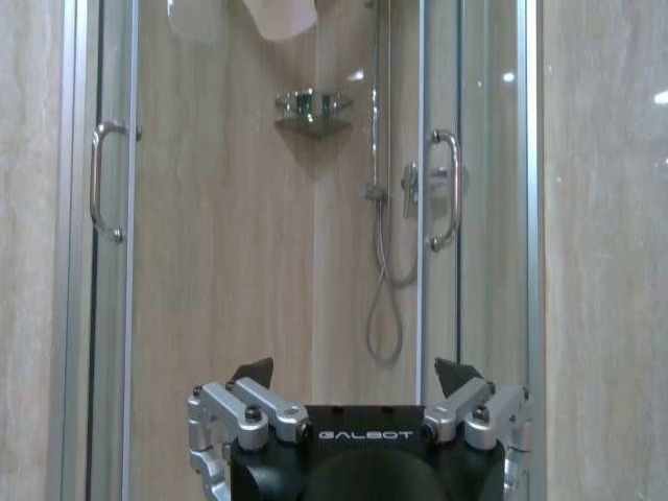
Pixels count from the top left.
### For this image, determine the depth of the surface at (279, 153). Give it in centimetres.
approx. 131.5 centimetres

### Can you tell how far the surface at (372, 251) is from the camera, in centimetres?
approx. 119.4 centimetres

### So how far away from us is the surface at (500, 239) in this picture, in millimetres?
approx. 846 millimetres

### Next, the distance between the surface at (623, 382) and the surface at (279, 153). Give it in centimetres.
approx. 113.3 centimetres

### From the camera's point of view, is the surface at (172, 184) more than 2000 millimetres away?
no

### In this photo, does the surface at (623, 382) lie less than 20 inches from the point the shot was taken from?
no

